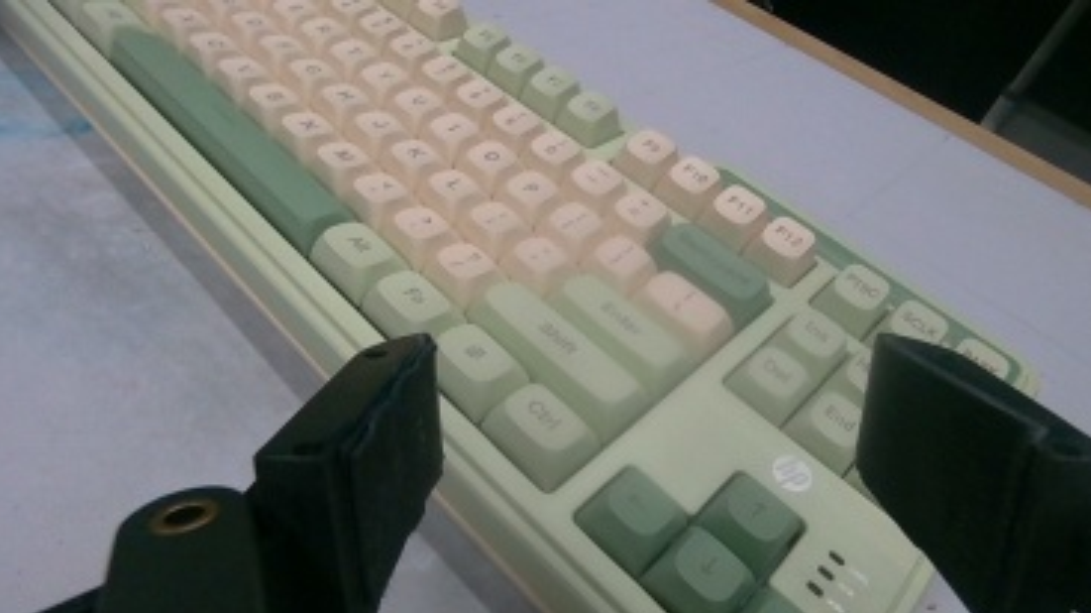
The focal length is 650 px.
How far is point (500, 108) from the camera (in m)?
0.225
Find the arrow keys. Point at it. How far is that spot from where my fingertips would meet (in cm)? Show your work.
Where the fingertips would meet: pixel (650, 394), depth: about 11.2 cm
Arrow keys: pixel (711, 563), depth: about 13.1 cm
Ahead = object depth - fingertip depth = 13.1 - 11.2 = 1.9 cm
Right of the fingertips: about 1.4 cm
Down from the fingertips: about 3.6 cm
Straight-line distance = sqrt(ahead^2 + right^2 + down^2) = sqrt(1.9^2 + 1.4^2 + 3.6^2) = 4.3 cm
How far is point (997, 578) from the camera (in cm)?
7.3
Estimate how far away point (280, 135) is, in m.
0.198
